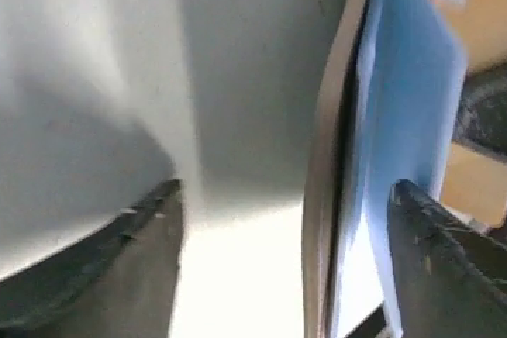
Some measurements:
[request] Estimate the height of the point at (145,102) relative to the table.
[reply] 0.000 m
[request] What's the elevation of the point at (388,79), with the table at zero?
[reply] 0.033 m
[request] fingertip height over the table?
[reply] 0.022 m
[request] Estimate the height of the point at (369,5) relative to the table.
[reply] 0.024 m
